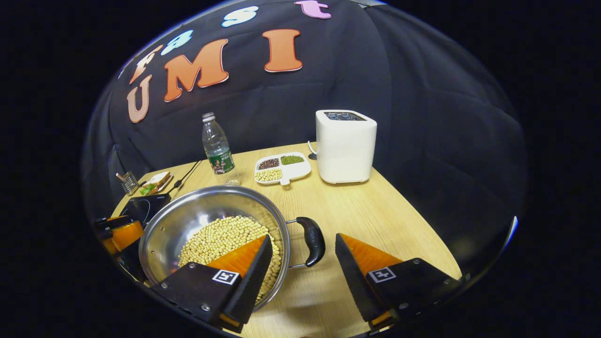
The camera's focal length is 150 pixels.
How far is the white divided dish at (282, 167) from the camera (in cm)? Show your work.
Physical size ≈ 15.6 cm
Opposite edges: (254, 174), (310, 164)
Size in the image = sqrt((310 - 254)^2 + (174 - 164)^2) = 57 px
Depth = focal length * physical size / size in the image = 150 * 15.6 / 57 = 41.1 cm
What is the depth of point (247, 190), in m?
0.233
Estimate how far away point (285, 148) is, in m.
0.578
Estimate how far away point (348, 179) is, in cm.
32.3
